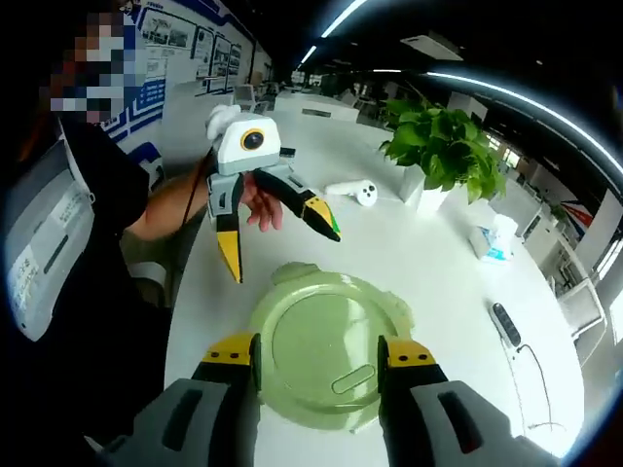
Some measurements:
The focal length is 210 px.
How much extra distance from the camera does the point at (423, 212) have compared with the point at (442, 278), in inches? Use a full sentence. The extra depth of the point at (423, 212) over the point at (442, 278) is 7.0 inches.
